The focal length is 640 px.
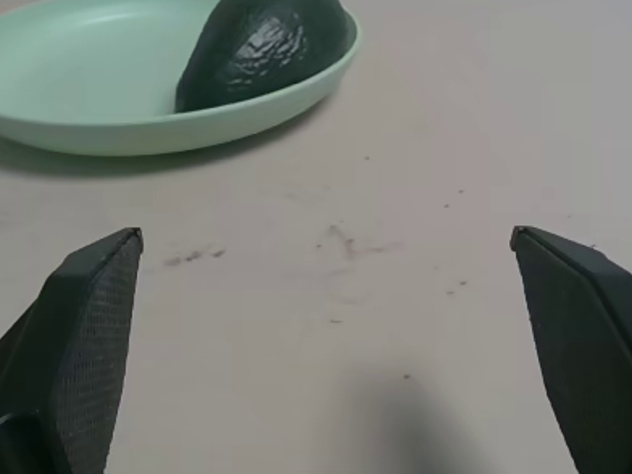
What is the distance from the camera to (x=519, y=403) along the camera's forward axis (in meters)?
0.163

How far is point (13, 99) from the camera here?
278mm

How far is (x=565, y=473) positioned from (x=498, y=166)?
5.21 inches

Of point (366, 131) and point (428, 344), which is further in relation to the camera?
point (366, 131)

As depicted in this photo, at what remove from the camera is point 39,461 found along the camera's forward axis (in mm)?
81

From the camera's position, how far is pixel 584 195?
0.774ft

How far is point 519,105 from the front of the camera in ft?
0.961

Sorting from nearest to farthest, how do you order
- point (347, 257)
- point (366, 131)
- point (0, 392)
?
point (0, 392)
point (347, 257)
point (366, 131)

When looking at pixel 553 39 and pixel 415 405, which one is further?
pixel 553 39

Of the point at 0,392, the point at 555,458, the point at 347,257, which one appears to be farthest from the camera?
the point at 347,257

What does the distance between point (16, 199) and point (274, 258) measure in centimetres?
10.1

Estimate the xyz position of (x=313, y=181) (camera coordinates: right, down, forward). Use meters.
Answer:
(-0.001, -0.021, 0.241)

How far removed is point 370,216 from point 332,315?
50 millimetres

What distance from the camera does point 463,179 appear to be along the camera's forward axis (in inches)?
9.58

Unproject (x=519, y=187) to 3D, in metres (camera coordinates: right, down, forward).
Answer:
(0.075, -0.018, 0.239)

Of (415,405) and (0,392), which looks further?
(415,405)

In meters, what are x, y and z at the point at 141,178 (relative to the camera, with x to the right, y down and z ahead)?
(-0.067, -0.023, 0.239)

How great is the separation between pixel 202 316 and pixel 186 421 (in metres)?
0.036

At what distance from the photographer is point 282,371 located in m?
0.168

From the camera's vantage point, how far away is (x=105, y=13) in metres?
0.354

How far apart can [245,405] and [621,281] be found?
0.306ft

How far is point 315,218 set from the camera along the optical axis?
22.2cm

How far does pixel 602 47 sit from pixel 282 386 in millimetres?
283
